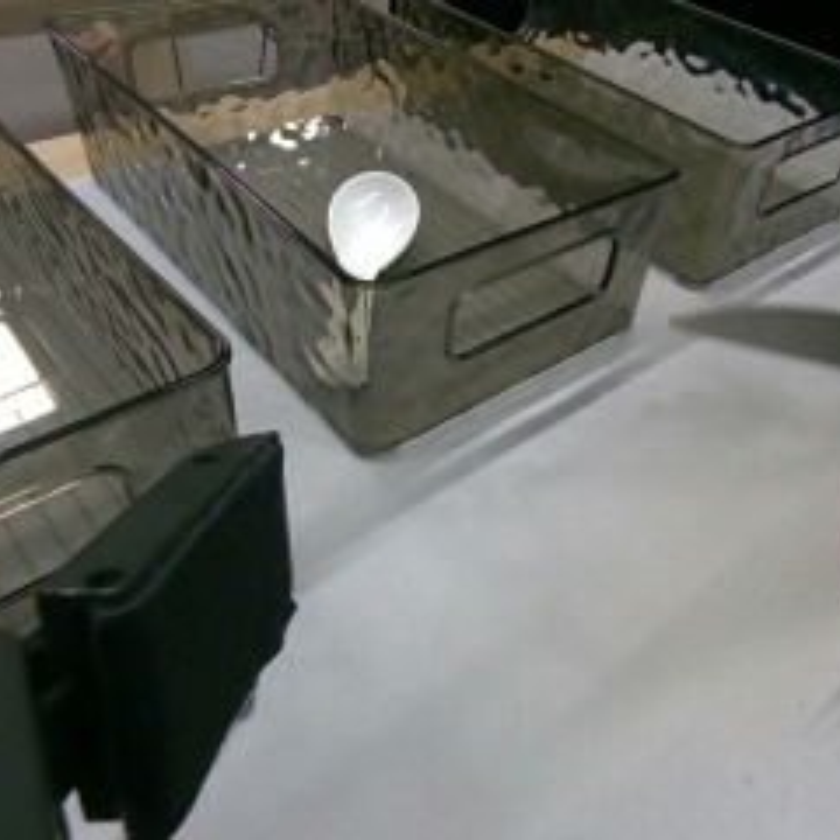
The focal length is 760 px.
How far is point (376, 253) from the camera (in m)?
0.344
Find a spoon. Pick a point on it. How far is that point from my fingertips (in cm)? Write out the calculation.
Where the fingertips would meet: pixel (579, 470), depth: about 11.4 cm
Spoon: pixel (372, 204), depth: about 36.1 cm
Forward = object depth - fingertip depth = 36.1 - 11.4 = 24.7 cm
Right of the fingertips: about -7.7 cm
Down from the fingertips: about -11.0 cm
Total distance = sqrt(forward^2 + right^2 + down^2) = sqrt(24.7^2 + (-7.7)^2 + (-11.0)^2) = 28.1 cm
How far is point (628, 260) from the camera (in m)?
0.312
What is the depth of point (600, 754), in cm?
20.8
